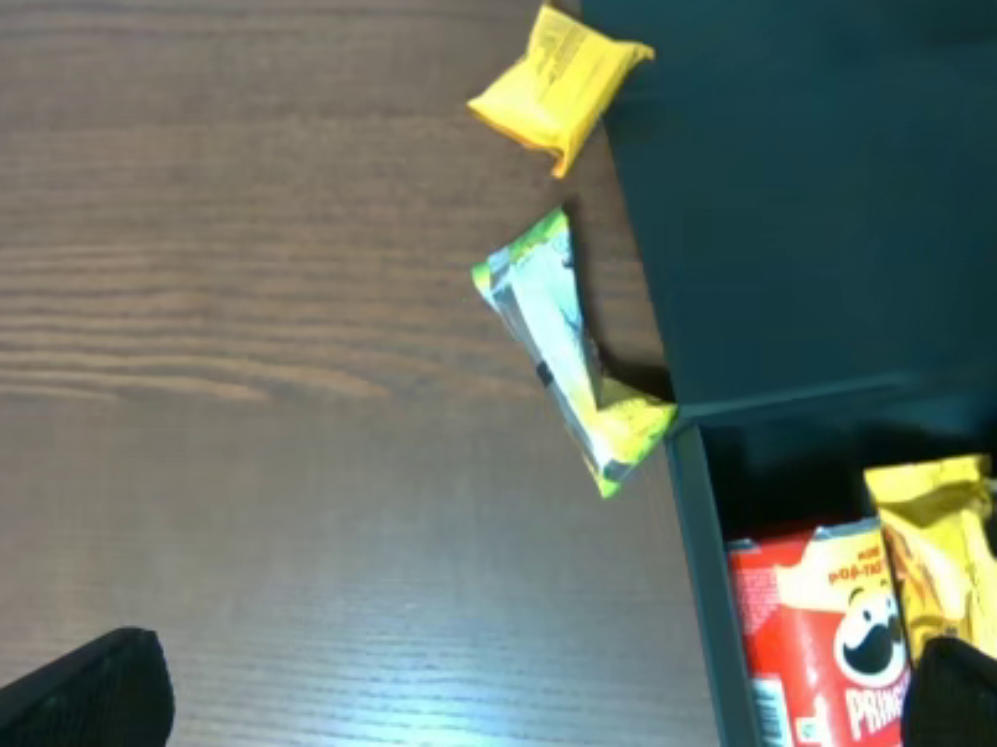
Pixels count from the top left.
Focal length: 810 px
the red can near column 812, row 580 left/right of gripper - Right.
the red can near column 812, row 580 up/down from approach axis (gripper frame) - Down by 12.0 cm.
